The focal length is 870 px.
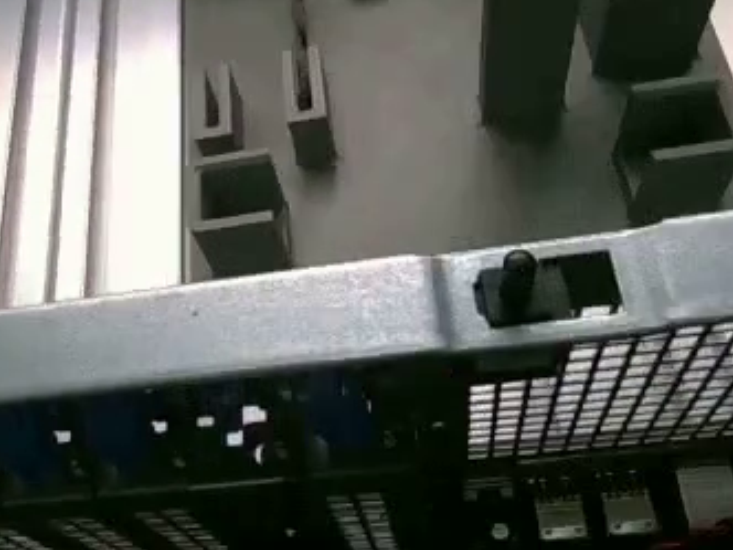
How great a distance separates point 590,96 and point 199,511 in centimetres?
24.1

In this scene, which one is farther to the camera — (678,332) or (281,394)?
(281,394)

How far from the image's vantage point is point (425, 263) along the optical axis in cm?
13.5

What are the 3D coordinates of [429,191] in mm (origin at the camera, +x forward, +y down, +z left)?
(339, -32, -23)

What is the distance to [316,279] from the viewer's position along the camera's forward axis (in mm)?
135

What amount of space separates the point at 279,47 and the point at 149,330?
271 millimetres

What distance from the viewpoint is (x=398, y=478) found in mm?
167

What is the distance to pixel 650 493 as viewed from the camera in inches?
9.81

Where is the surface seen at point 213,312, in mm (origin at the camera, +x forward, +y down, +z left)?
(134, 6, 24)

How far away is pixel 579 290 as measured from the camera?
132 millimetres

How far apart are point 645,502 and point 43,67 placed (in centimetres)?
31.4

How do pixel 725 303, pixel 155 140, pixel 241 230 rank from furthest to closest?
pixel 155 140 → pixel 241 230 → pixel 725 303

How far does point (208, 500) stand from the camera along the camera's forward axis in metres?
0.172

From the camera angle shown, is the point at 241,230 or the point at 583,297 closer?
the point at 583,297

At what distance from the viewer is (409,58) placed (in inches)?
14.58

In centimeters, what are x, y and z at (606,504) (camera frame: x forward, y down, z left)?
(24.8, 6.3, -6.4)

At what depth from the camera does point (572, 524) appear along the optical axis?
9.70 inches

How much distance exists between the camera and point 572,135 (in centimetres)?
34.4

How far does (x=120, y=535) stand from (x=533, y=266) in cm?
12.1

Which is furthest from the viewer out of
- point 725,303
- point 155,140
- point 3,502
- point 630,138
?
point 155,140

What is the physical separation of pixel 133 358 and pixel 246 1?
0.984ft

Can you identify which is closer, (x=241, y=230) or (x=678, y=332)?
(x=678, y=332)

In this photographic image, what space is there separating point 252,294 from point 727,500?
0.157 metres
